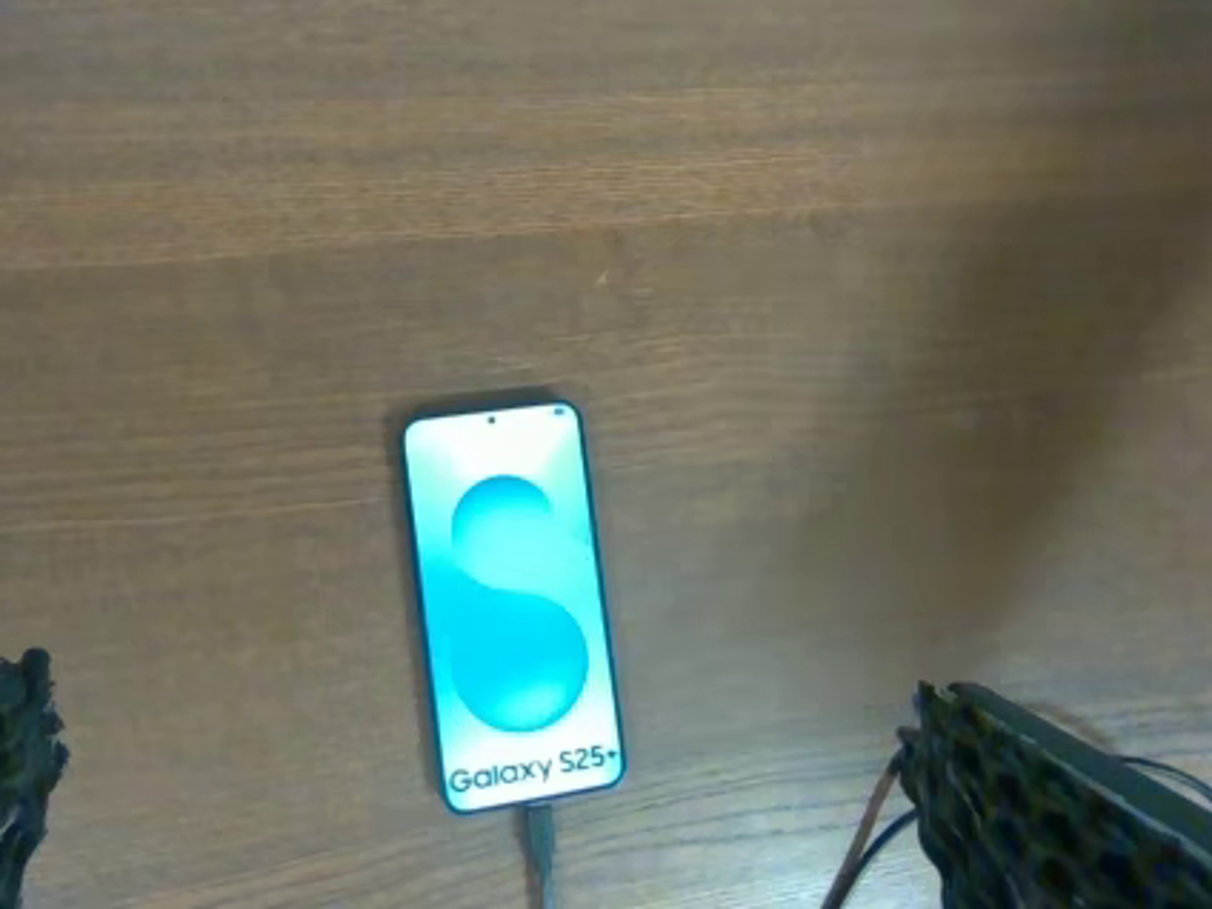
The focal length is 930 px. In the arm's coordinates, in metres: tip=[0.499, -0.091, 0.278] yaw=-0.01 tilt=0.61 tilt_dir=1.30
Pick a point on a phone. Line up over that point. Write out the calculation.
Phone: at (493, 461)
Going straight down, the gripper lands at: (369, 570)
Offset right in the image ≈ 0.048 m
Offset up in the image ≈ 0.044 m
Image right, in the arm's axes = (cos(yaw), sin(yaw)) = (cos(-0.01), sin(-0.01)) = (1.000, -0.010)
Image up, in the arm's axes = (-sin(yaw), cos(yaw)) = (0.010, 1.000)
Move = offset right × image right + offset up × image up = 0.048 × (1.000, -0.010) + 0.044 × (0.010, 1.000) = (0.048, 0.044) m
Target = tip + move = (0.499, -0.091) + (0.048, 0.044) = (0.547, -0.047) m
Length of the move = √(0.048² + 0.044²) = 0.065 m
Lined up before the move (within 0.02 m)? 0.065 ≥ 0.02, so no
